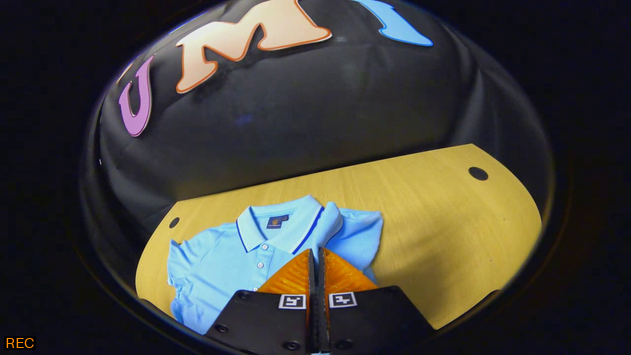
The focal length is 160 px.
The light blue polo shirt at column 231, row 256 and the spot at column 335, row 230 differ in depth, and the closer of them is the spot at column 335, row 230.
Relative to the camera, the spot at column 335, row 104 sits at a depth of 27 centimetres.
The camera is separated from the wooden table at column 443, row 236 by 15 centimetres.
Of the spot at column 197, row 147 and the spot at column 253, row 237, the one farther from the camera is the spot at column 197, row 147.
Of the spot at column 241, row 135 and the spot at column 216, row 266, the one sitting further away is the spot at column 241, row 135.
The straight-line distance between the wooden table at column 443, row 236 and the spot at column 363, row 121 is 29 centimetres.
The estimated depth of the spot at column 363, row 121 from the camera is 30 centimetres.
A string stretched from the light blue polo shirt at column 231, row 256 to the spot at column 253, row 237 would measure 6 centimetres.
